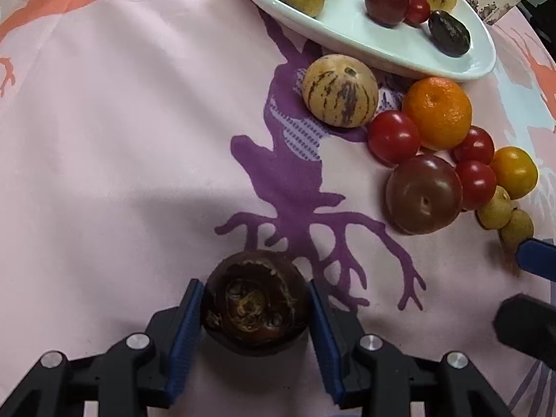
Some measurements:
> The dark brown round fruit at [256, 303] width?
It measures about 41 mm.
> Estimate the camera's range to the dark brown round fruit at [256, 303].
103 mm.
> please estimate depth for the dark plum
Looks like 121 mm.
> Which one's nearer, the striped melon-like fruit at [340, 91] or the white oval plate?
It's the striped melon-like fruit.
